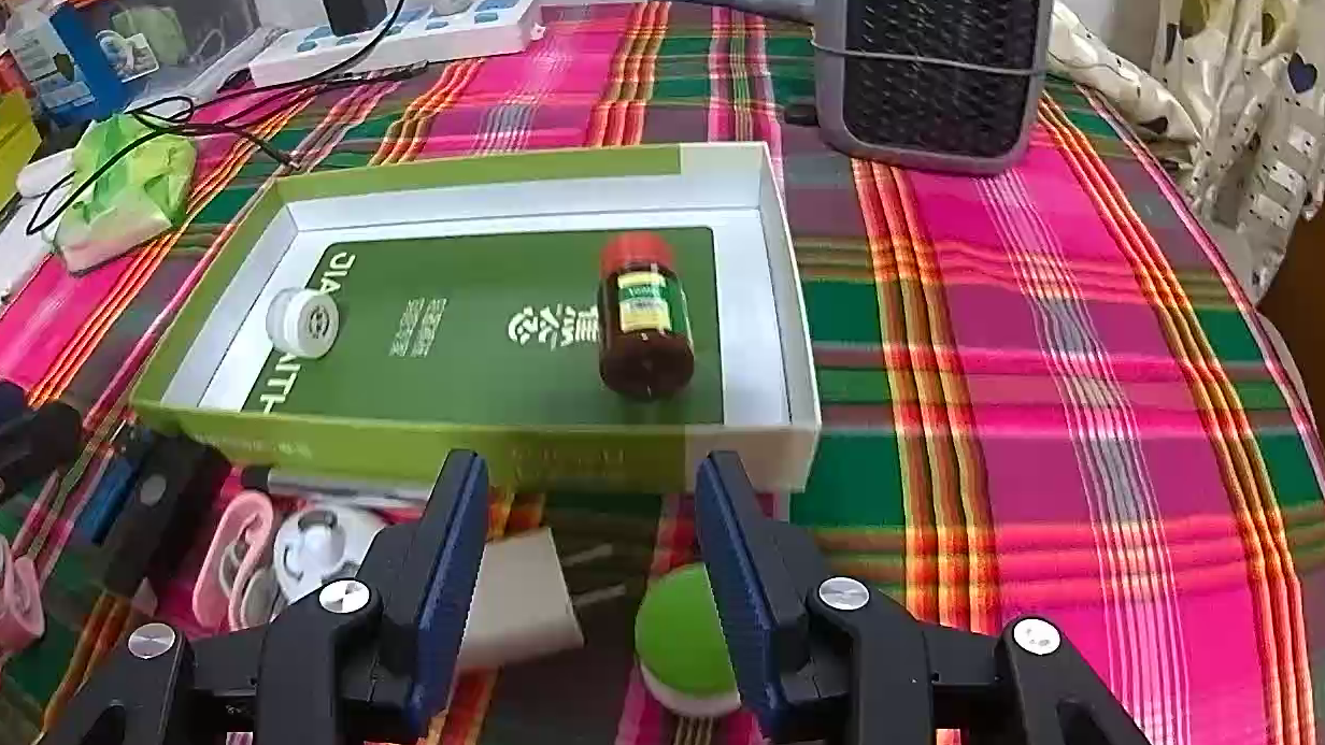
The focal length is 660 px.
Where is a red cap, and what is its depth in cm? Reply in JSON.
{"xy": [639, 254], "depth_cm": 23.2}
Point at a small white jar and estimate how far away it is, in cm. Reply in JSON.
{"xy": [307, 321], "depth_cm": 24.3}
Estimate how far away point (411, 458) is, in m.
0.193
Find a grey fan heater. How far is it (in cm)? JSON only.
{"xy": [928, 34], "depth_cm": 25.1}
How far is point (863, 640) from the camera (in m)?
0.068
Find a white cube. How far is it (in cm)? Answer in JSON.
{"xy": [522, 599], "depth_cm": 15.9}
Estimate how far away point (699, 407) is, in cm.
21.7
